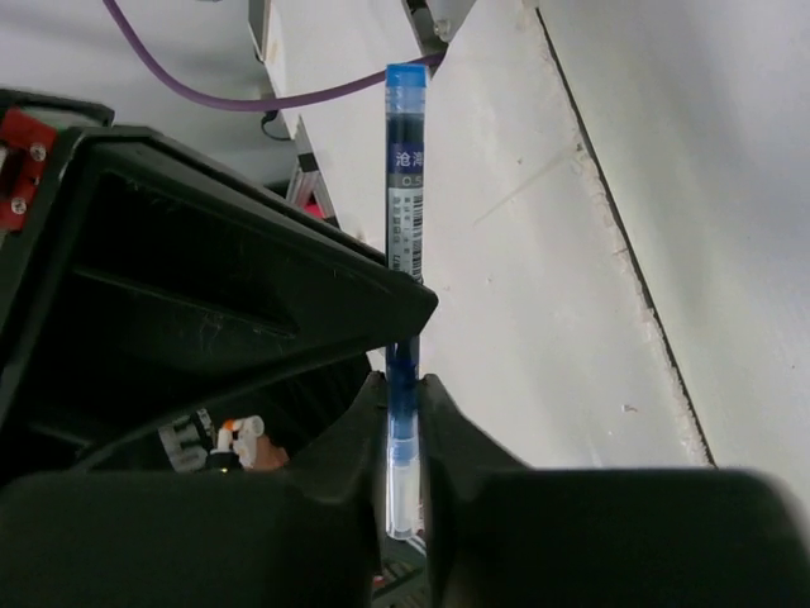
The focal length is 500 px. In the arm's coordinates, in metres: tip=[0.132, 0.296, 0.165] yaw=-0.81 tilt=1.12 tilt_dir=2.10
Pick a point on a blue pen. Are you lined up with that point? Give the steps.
Blue pen: at (406, 81)
Where the gripper would land if lowered vertically: (773, 245)
Error right in the image ≈ -0.013 m
Error up in the image ≈ 0.080 m
Image right, in the arm's axes = (cos(yaw), sin(yaw)) = (cos(-0.81), sin(-0.81)) = (0.689, -0.724)
Image up, in the arm's axes = (-sin(yaw), cos(yaw)) = (0.724, 0.689)
Move = error right × image right + error up × image up = -0.013 × (0.689, -0.724) + 0.080 × (0.724, 0.689) = (0.049, 0.065) m
Goal = tip + move = (0.132, 0.296) + (0.049, 0.065) = (0.181, 0.361) m
Length of the move = √(0.049² + 0.065²) = 0.081 m
Lined up (within 0.02 m)? 0.081 ≥ 0.02, so no
